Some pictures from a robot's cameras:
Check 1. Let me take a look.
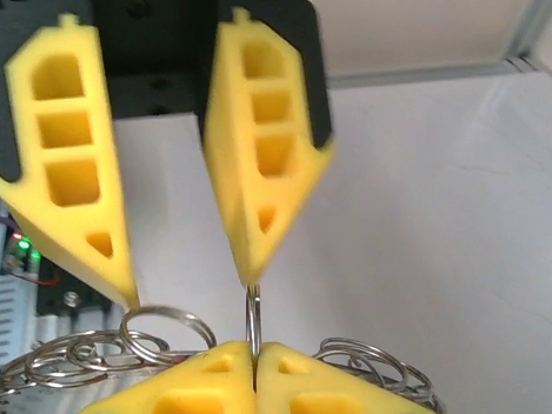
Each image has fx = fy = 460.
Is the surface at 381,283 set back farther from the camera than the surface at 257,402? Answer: Yes
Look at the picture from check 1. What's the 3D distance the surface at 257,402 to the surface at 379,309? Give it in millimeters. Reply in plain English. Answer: Around 416 millimetres.
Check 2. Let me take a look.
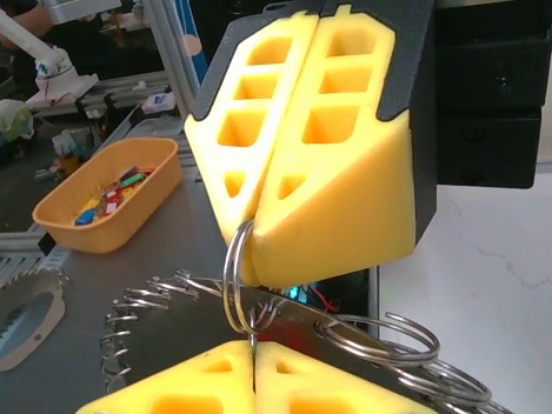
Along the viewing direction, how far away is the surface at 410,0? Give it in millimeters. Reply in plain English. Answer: Approximately 103 millimetres.
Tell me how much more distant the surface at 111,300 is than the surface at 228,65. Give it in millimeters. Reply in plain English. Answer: It's 486 millimetres deeper.
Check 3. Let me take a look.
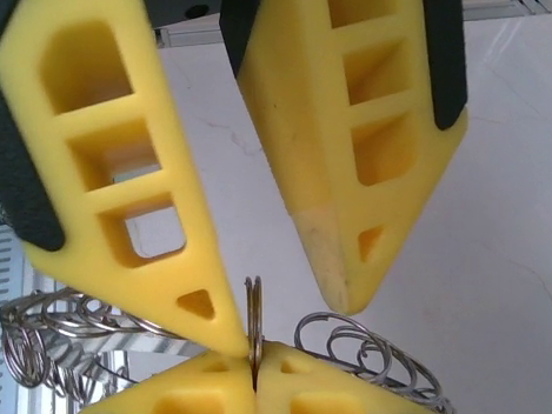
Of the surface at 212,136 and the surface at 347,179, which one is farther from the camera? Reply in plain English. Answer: The surface at 212,136 is further away.
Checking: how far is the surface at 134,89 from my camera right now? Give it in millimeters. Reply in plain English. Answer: 60 millimetres from the camera.
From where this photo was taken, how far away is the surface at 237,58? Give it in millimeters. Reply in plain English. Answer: Close to 112 millimetres.
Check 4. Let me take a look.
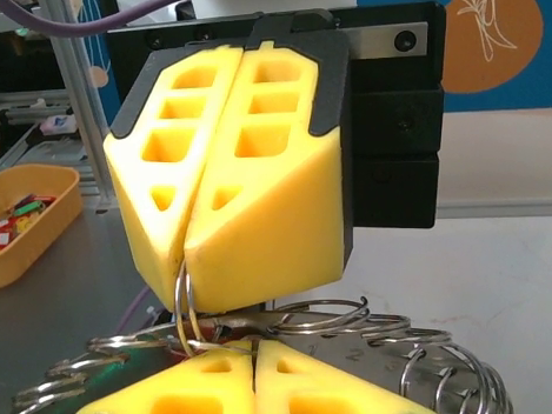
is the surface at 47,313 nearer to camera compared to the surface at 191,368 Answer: No
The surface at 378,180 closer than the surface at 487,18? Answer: Yes
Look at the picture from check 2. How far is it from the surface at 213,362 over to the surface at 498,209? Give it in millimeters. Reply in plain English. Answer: Looks like 596 millimetres.
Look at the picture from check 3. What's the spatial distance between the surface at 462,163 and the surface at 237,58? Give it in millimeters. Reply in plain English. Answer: That's roughly 501 millimetres.
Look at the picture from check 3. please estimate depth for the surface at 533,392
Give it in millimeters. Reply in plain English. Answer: 417 millimetres or so.
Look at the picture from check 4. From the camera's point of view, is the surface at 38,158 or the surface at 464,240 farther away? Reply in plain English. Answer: It would be the surface at 38,158.
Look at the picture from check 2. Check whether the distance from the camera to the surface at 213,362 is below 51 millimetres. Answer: No
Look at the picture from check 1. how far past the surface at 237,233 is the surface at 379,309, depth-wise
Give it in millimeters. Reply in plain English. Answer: About 349 millimetres further away.
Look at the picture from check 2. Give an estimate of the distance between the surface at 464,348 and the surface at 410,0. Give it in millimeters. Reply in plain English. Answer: Estimated: 424 millimetres.
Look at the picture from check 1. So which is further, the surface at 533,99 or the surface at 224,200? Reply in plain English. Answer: I'd go with the surface at 533,99.
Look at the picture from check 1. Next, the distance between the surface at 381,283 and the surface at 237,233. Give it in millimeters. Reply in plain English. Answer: Somewhere around 394 millimetres.
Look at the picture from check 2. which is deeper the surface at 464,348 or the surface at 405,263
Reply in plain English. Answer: It's the surface at 405,263.
